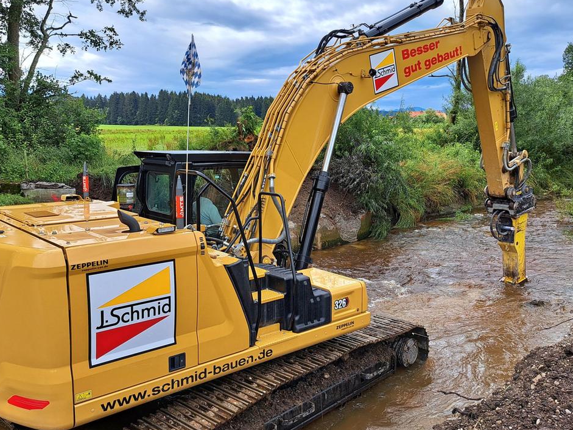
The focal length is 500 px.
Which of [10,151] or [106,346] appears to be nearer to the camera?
[106,346]

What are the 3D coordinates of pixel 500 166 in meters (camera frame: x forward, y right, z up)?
(7.28, 3.11, 0.70)

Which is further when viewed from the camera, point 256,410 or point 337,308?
point 337,308

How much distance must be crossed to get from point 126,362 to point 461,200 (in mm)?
13807

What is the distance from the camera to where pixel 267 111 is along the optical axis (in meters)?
4.87

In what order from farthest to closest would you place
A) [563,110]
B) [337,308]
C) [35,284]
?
[563,110] > [337,308] > [35,284]

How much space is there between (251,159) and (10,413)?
2.74 metres

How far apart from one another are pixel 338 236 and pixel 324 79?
707 centimetres

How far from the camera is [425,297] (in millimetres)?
7820

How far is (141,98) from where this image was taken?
102 ft

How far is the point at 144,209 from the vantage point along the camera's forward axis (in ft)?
14.9

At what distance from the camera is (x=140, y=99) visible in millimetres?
30978

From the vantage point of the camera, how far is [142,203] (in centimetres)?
454

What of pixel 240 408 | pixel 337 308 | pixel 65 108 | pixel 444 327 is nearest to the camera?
pixel 240 408

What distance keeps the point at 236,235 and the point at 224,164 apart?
0.69m

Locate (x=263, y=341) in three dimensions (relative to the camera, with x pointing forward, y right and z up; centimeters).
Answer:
(394, -18, -99)

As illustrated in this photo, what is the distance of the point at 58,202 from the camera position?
4579 millimetres

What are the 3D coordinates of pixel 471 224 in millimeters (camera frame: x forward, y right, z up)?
(13194, 4853, -243)

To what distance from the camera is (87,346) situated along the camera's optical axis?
2926 mm

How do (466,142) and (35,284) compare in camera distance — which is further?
(466,142)

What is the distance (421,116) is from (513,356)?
1799 cm

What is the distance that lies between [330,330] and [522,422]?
5.34 ft

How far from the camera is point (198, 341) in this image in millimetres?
3431
